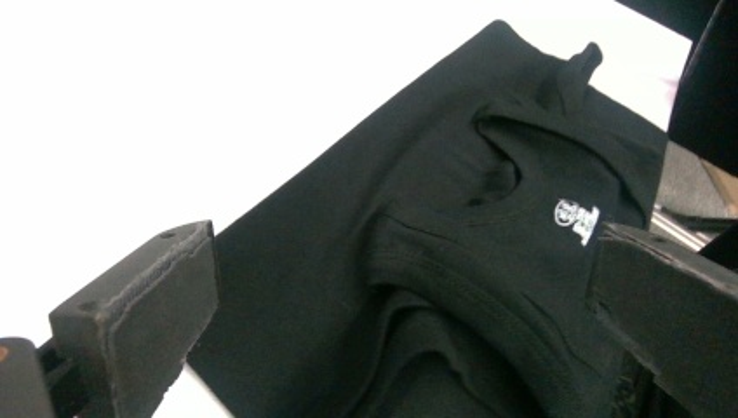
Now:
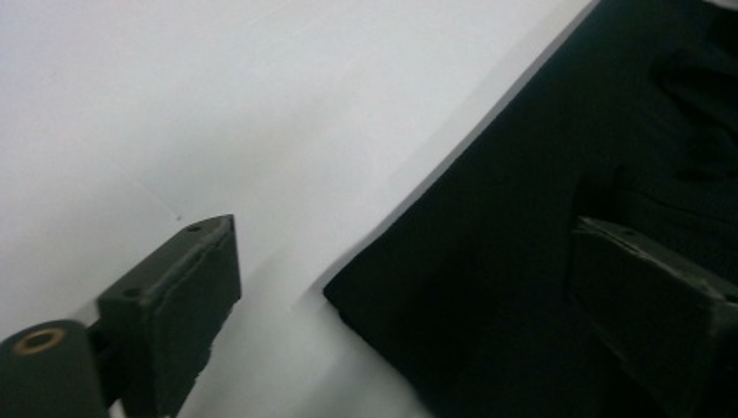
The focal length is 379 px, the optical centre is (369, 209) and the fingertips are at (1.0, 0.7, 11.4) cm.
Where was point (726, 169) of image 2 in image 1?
[498, 196]
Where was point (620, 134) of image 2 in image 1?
[426, 173]
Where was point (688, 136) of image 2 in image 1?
[489, 170]
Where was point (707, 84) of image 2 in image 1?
[510, 127]
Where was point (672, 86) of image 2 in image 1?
[484, 129]
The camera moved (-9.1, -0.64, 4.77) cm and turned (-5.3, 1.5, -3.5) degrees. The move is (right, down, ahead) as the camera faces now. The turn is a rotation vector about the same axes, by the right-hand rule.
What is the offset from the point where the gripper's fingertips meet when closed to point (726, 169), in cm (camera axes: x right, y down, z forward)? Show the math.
Match in image 1: (498, 196)
Lens distortion: small
With the camera's turn undone = (498, 196) rotated by (5.3, -1.5, 3.5) degrees = (489, 169)
Disparity in x = 489 − 726 = -237 px
Pixels from centre = 489 − 369 = 120 px
Depth = (focal length × move right − pixels from centre × move ahead) ÷ disparity = (379 × (-9.1) − 120 × 4.77) ÷ (-237) = (-3448.9 − 572.4) ÷ (-237) = -4021.3 ÷ (-237) = 17.0 cm
Right of the camera ≈ 16.2 cm
Down from the camera ≈ -1.8 cm
Offset = (right, down, depth) − fingertips = (16.2, -1.8, 17.0) − (1.0, 0.7, 11.4) = (15.2, -2.5, 5.6) cm
Between the fingers? no
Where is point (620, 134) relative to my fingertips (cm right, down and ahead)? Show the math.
Match in image 1: (426, 173)
Lens distortion: small
With the camera's turn undone = (426, 173) rotated by (5.3, -1.5, 3.5) degrees = (420, 141)
Disparity in x = 420 − 620 = -200 px
Pixels from centre = 420 − 369 = 51 px
Depth = (focal length × move right − pixels from centre × move ahead) ÷ disparity = (379 × (-9.1) − 51 × 4.77) ÷ (-200) = (-3448.9 − 243.27) ÷ (-200) = -3692.17 ÷ (-200) = 18.5 cm
Right of the camera = (x − centre x) × depth ÷ focal length = (620 − 369) × 18.5 ÷ 379 = 12.3 cm
Down from the camera = (y − centre y) × depth ÷ focal length = (134 − 209) × 18.5 ÷ 379 = -3.7 cm
Offset = (right, down, depth) − fingertips = (12.3, -3.7, 18.5) − (1.0, 0.7, 11.4) = (11.3, -4.4, 7.1) cm
Between the fingers? no
